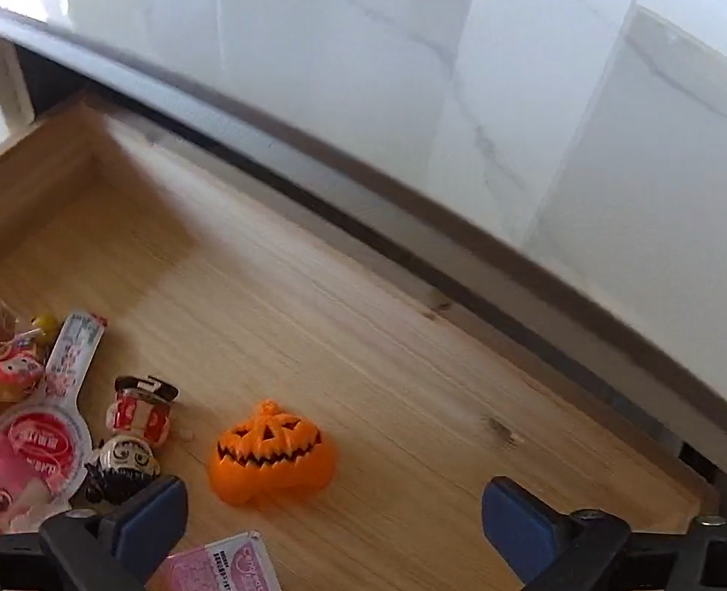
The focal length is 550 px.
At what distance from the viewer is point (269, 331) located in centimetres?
29.0

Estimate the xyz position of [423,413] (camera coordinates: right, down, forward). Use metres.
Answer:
(0.030, 0.058, 0.273)

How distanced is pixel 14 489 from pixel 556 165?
22.6 centimetres

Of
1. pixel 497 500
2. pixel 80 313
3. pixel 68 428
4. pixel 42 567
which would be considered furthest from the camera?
pixel 80 313

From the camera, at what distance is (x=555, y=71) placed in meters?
0.17

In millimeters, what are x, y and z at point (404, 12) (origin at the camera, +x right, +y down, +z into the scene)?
(16, -103, 182)

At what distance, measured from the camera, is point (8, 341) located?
0.729ft

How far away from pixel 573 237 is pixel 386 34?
0.306 feet

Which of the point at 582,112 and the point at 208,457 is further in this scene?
the point at 208,457

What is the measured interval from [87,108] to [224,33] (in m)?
0.17

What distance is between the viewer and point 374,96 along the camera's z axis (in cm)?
14.7

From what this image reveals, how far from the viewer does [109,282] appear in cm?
29.6

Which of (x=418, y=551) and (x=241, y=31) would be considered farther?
(x=418, y=551)

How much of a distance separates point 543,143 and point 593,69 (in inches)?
1.76

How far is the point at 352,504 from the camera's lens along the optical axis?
0.24m

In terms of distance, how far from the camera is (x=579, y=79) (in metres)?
0.16

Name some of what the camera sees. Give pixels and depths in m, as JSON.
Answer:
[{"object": "red label", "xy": [51, 422], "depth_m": 0.217}]

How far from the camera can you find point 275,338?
28.8 cm
